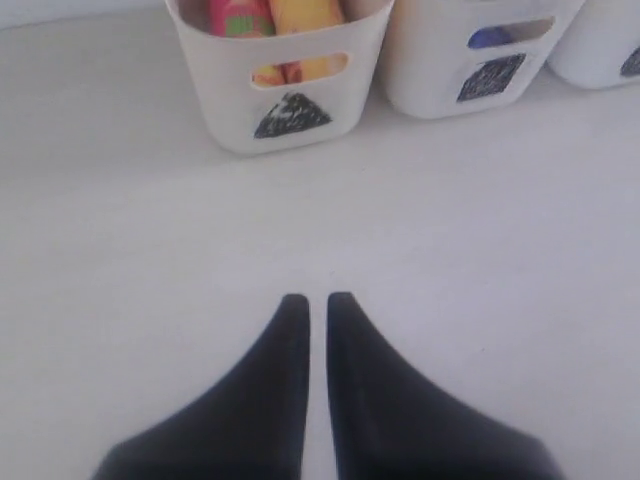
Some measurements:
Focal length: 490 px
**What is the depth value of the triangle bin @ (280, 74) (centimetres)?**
Around 42.5 cm

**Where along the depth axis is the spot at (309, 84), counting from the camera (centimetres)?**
Around 40.4 cm

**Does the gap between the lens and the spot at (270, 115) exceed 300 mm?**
Yes

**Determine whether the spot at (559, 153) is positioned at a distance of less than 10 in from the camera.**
No

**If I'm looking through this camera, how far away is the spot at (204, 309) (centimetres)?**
Around 40.0 cm

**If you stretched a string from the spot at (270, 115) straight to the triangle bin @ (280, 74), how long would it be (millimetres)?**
Around 36 mm

